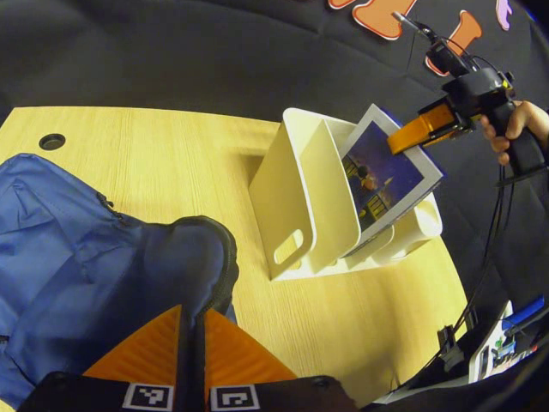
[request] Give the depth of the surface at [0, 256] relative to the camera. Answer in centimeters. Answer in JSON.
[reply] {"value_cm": 18.2}
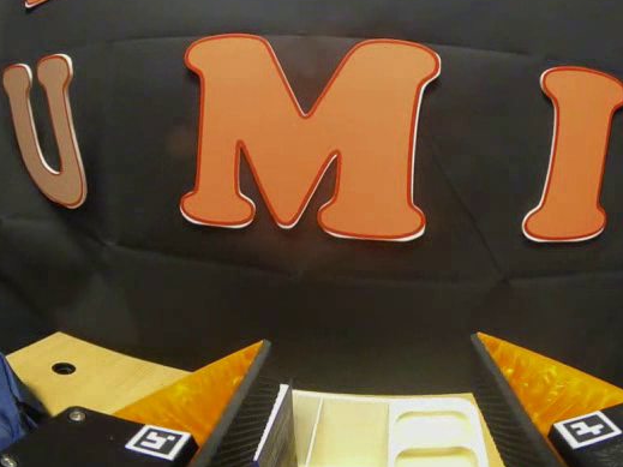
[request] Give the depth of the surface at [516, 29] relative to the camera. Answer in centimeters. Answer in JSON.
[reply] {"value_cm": 42.8}
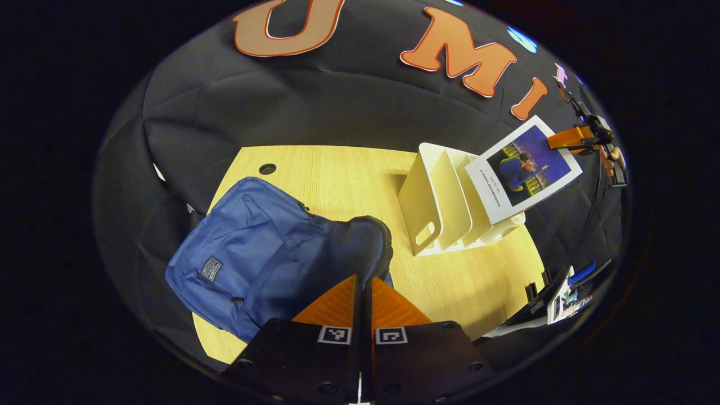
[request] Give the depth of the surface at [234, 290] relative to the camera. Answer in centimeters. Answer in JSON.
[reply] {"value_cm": 21.1}
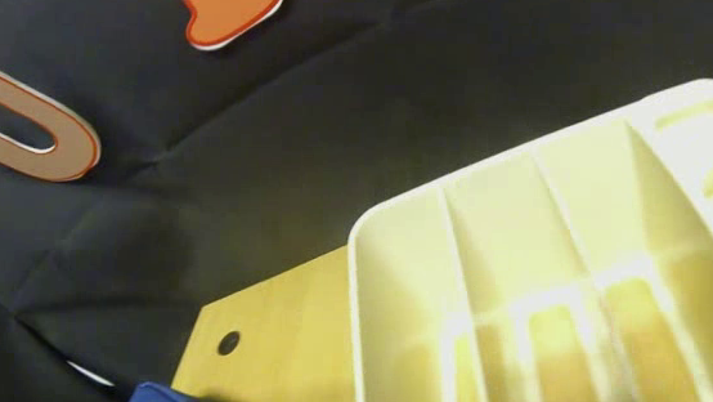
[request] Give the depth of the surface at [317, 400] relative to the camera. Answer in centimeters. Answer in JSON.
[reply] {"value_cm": 44.3}
